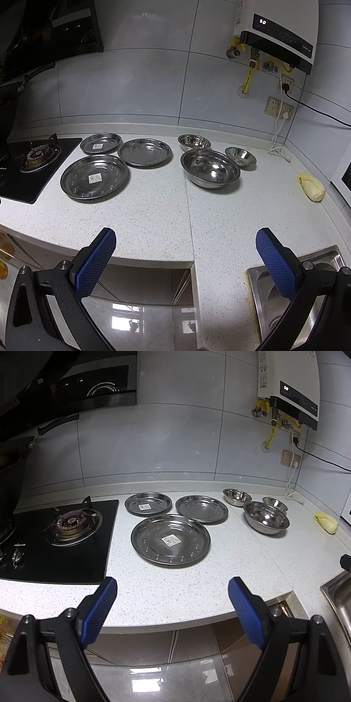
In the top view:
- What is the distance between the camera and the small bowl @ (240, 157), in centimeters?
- 63.3 cm.
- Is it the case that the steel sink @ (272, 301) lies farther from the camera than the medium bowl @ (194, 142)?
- No.
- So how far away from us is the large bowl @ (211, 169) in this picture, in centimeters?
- 53.8 cm.
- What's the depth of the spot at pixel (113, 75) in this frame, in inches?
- 22.5 in.
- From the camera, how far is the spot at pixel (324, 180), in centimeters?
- 47.9 cm.
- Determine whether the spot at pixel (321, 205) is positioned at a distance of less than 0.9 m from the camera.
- Yes.
